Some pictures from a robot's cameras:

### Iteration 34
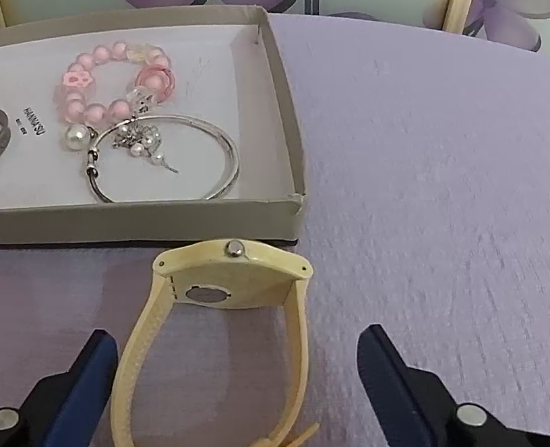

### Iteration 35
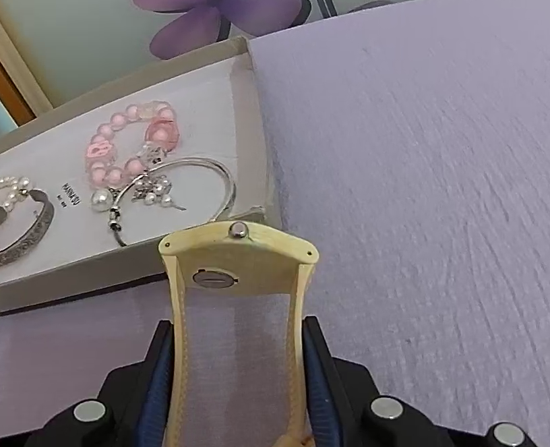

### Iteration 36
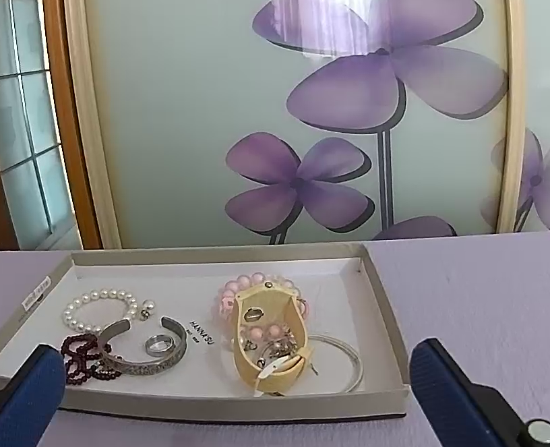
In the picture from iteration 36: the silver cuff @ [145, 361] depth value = 0.280 meters
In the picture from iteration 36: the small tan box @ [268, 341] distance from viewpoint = 0.295 meters
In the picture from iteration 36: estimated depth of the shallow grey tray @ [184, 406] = 0.218 meters
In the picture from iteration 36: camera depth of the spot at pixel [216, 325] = 0.321 meters
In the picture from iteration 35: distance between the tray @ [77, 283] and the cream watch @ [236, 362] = 0.086 meters
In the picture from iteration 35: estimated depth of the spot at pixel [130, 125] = 0.284 meters
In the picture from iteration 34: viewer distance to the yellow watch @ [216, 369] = 0.129 meters
